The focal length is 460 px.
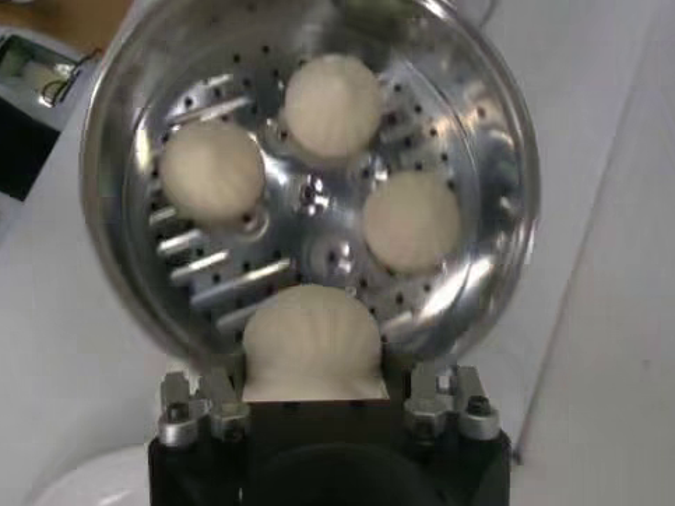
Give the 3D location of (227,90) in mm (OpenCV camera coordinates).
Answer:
(-89, -130, 366)

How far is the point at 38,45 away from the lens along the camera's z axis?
1037 millimetres

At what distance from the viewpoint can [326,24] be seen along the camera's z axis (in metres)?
0.377

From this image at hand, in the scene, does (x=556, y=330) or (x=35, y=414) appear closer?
(x=35, y=414)

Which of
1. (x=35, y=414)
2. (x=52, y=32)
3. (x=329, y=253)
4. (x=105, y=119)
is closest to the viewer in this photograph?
(x=105, y=119)

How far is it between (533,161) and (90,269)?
1.418 feet

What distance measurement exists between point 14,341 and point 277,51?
1.282 ft

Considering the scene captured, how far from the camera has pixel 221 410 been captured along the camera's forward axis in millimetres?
153

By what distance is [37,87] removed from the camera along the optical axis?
3.490 ft

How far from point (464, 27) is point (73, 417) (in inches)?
19.58

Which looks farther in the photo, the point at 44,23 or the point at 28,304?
the point at 44,23

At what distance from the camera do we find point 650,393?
55.1cm

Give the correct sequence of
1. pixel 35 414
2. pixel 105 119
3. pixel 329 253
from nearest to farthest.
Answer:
pixel 105 119 < pixel 329 253 < pixel 35 414

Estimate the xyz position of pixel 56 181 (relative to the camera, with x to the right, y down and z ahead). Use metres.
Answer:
(-0.307, -0.079, 0.484)

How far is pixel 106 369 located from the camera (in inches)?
18.27

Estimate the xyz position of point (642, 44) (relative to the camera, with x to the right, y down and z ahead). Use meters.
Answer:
(0.387, -0.267, 0.619)

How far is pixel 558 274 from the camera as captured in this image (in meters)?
0.556

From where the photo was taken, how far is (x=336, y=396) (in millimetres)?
225

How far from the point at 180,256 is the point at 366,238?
14.2 cm

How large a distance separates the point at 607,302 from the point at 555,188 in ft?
0.480

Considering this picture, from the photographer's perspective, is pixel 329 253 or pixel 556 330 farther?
pixel 556 330

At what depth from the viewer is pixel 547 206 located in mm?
561

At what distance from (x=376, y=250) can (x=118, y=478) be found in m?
0.338
